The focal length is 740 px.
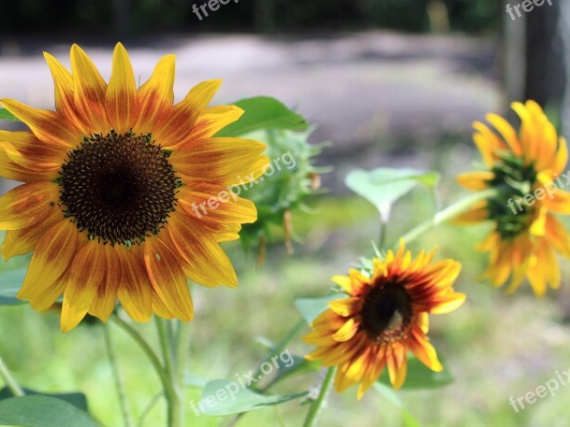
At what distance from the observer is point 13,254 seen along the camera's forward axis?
0.44m

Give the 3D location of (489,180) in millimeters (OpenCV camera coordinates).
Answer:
(193, -31, 709)

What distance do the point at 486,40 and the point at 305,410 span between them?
7796mm

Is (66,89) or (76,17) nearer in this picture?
(66,89)

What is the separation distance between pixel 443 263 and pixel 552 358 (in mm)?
1743

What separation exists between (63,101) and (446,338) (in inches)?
75.3

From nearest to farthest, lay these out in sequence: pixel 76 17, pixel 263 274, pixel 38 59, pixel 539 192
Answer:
pixel 539 192 < pixel 263 274 < pixel 38 59 < pixel 76 17

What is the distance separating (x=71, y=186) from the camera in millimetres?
461

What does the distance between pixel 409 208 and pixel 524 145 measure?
7.05ft

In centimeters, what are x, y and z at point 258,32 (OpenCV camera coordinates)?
(-33, -225, 921)

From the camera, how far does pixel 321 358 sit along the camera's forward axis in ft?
1.64

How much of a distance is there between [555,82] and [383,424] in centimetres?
147

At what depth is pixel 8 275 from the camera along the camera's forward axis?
1.73 feet

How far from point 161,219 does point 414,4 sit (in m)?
9.20

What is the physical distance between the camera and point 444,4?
8.79 meters

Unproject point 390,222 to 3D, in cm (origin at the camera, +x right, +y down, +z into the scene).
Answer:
(38, 3, 268)

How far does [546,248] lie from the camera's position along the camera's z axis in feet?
2.24

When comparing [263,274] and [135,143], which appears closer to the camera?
[135,143]

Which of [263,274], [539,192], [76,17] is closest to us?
[539,192]

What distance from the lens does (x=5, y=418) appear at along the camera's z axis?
1.29 ft

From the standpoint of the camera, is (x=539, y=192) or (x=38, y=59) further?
(x=38, y=59)

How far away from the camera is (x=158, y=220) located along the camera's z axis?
0.48 m

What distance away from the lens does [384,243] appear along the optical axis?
0.57 m
